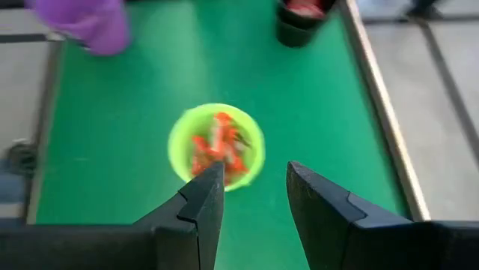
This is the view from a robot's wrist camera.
**Question:** How far are you from the lime-green bowl at (193, 124)? Measure from the fingertips. Measure in cm.
**Answer:** 34.0cm

